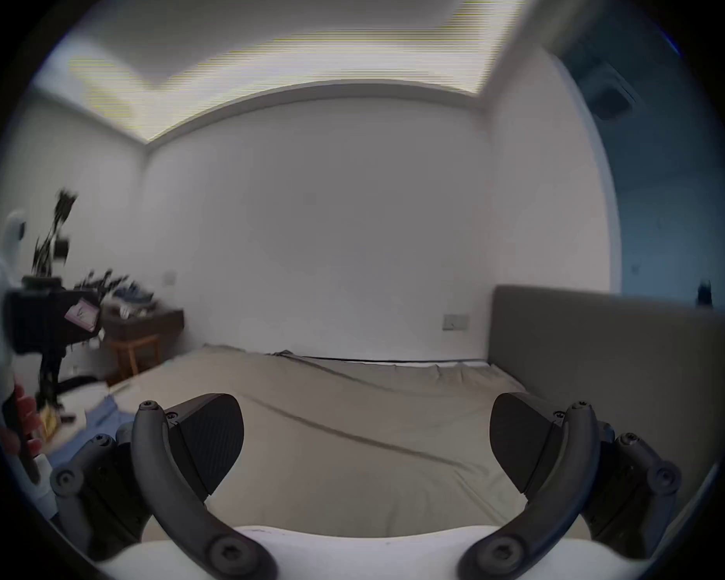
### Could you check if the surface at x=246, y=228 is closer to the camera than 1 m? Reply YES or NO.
NO

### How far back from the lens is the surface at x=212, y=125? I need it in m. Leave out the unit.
1.28

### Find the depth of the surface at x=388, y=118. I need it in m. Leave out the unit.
1.17

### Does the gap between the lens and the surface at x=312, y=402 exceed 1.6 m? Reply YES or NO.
NO

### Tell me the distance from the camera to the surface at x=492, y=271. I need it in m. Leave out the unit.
1.20

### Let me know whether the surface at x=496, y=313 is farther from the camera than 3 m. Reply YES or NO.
NO

